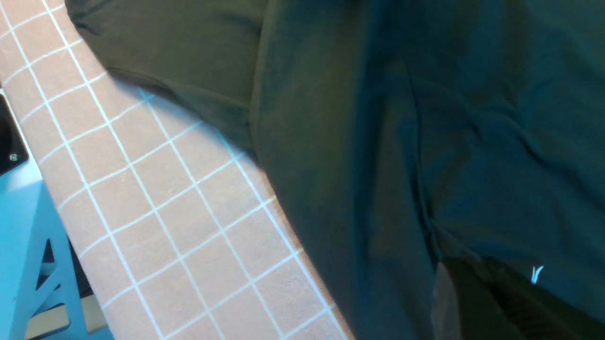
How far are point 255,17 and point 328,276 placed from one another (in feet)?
0.78

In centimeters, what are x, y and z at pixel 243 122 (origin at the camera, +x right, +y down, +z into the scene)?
(-5.7, -4.7, 36.1)

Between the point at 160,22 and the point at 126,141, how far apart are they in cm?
11.7

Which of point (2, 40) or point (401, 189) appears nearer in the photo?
point (401, 189)

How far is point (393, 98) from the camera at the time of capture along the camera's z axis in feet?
1.16

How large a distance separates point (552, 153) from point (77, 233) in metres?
0.38

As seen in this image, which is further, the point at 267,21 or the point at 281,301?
the point at 267,21

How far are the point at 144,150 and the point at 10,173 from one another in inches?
5.06

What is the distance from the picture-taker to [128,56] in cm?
38.6

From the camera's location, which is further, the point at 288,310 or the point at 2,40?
the point at 2,40

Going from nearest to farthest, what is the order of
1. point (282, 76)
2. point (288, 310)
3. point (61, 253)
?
point (288, 310), point (282, 76), point (61, 253)

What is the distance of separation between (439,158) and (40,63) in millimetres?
365

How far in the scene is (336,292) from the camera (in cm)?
31.4

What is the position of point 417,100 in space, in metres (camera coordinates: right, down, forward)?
(0.087, -0.063, 0.353)

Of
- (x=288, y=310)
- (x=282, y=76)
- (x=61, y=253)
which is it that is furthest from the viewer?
(x=61, y=253)

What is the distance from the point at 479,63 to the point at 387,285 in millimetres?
200

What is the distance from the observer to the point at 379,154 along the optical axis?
34.1 centimetres

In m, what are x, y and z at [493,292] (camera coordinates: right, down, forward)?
(0.040, 0.025, 0.094)

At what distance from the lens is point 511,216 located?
12.71 inches

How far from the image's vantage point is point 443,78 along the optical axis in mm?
358

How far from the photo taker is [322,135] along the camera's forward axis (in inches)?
13.68

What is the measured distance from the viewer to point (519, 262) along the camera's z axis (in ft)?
1.03

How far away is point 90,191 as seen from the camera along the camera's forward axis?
356mm
